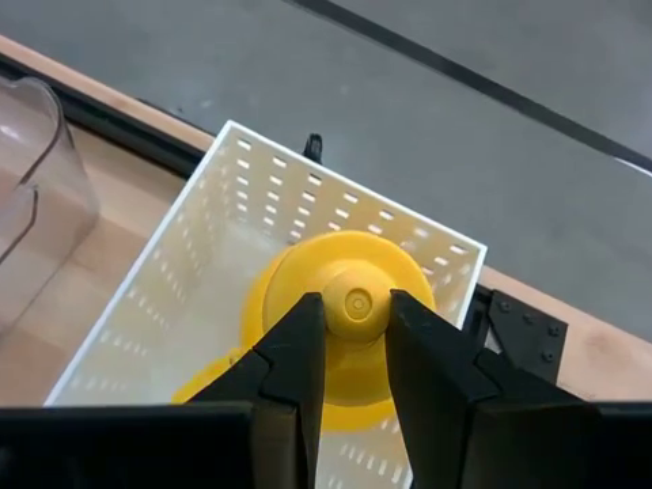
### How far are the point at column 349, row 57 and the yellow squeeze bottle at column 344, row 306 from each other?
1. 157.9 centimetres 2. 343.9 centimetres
1.

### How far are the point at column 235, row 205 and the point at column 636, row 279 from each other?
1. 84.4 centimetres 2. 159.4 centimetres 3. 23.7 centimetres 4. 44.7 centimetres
2.

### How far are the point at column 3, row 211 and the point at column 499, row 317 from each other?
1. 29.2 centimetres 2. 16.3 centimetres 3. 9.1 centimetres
1.

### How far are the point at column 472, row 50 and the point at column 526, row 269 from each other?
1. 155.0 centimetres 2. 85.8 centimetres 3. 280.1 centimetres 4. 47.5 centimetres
2.

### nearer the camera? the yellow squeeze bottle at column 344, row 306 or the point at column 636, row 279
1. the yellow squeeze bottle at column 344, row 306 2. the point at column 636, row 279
1.

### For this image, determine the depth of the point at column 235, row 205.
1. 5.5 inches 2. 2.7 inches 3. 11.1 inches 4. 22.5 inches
3.

